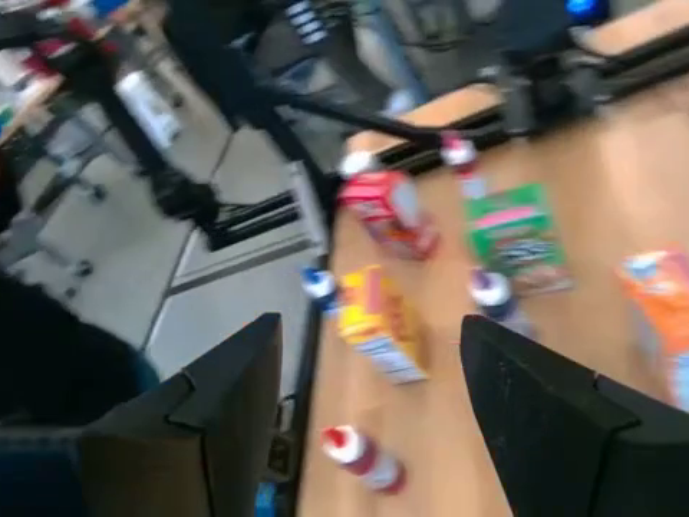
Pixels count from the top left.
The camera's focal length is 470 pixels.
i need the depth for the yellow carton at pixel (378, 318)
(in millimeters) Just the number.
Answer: 425
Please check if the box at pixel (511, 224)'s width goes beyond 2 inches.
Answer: yes
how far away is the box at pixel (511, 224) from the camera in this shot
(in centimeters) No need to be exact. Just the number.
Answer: 42
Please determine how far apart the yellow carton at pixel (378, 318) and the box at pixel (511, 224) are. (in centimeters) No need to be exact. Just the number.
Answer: 15
